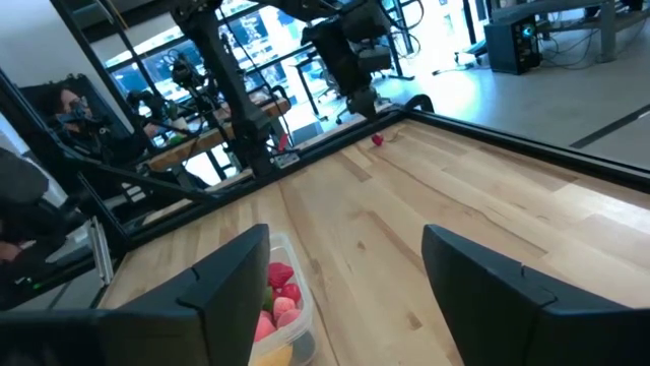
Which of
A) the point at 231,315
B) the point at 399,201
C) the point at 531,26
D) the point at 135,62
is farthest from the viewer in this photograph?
the point at 531,26

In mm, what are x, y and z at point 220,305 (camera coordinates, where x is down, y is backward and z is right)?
(23, -63, -20)

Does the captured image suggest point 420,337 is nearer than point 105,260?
Yes

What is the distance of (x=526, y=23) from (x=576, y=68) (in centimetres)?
60.0

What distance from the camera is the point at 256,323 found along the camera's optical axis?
0.09 m

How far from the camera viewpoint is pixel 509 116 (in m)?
2.43

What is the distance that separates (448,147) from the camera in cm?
59.6

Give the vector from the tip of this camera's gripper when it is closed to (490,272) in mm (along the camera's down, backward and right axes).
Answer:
(1, 36, 26)

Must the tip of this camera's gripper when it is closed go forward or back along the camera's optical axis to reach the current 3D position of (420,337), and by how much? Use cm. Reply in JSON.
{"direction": "forward", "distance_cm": 19.0}

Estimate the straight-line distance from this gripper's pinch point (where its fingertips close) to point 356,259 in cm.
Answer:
32.7

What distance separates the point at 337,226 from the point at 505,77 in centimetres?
332.1

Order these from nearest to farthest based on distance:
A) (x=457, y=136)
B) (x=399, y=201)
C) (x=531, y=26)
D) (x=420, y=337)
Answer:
(x=420, y=337)
(x=399, y=201)
(x=457, y=136)
(x=531, y=26)

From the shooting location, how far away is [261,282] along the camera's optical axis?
9.2 cm

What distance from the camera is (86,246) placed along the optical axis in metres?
0.76

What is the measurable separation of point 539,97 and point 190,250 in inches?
109.94

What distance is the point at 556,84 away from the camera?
257.9cm

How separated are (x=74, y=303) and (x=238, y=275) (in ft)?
2.51

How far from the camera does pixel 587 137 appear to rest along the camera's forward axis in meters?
1.84

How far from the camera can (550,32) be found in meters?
3.14

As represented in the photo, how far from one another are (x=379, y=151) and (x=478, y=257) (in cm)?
63.3

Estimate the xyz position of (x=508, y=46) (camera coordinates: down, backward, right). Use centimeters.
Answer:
(-128.6, -304.4, 170.6)

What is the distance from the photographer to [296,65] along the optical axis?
3.28 meters

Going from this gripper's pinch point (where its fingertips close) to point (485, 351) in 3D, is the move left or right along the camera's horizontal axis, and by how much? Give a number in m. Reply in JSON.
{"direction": "right", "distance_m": 0.026}

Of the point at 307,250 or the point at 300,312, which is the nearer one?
the point at 300,312

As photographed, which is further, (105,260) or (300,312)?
(105,260)

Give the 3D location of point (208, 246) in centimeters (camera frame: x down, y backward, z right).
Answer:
(11.8, -62.3, -22.1)

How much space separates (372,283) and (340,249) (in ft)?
0.29
